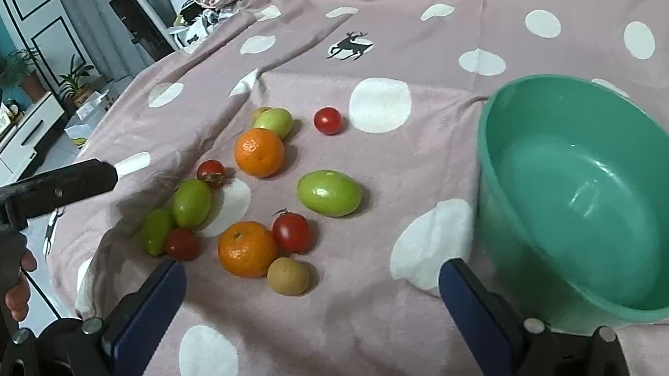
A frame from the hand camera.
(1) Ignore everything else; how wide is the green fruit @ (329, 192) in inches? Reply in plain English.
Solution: To fit around the green fruit @ (329, 192), the fingers should spread 1.4 in.
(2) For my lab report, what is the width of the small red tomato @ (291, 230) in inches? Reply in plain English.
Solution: The physical width of the small red tomato @ (291, 230) comes out to 1.2 in.
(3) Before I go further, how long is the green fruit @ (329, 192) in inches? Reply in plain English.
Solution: The object referred to as the green fruit @ (329, 192) is roughly 2.0 in long.
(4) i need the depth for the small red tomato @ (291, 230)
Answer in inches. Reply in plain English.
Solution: The depth of the small red tomato @ (291, 230) is 8.6 in.
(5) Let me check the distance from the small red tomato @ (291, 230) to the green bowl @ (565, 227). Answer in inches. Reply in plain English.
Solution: The distance from the small red tomato @ (291, 230) to the green bowl @ (565, 227) is 8.6 in.
